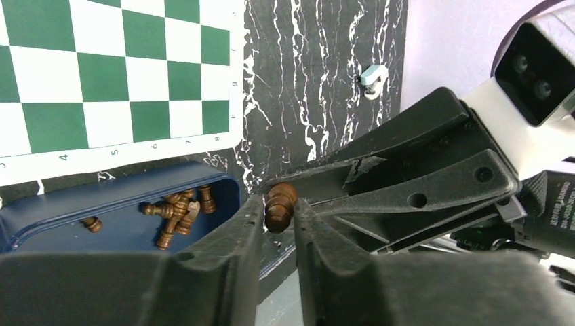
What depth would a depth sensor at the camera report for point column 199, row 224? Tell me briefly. From the viewpoint of this photo, point column 199, row 224 is 13.5 in away.
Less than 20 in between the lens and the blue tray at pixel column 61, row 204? yes
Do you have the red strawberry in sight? no
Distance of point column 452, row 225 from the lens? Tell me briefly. From the lens, point column 452, row 225 is about 6.6 in away.
